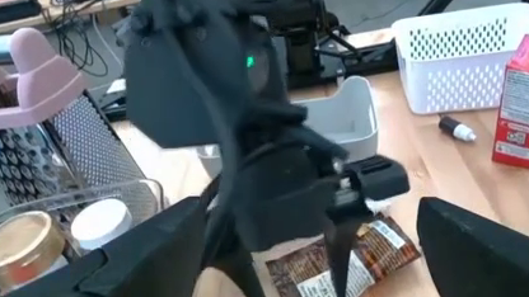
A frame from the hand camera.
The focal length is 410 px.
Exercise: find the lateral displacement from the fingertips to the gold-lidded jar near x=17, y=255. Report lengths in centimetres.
20.7 cm to the left
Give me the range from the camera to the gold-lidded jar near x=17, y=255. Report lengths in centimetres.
30.8 cm
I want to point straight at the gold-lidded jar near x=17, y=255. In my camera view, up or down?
Down
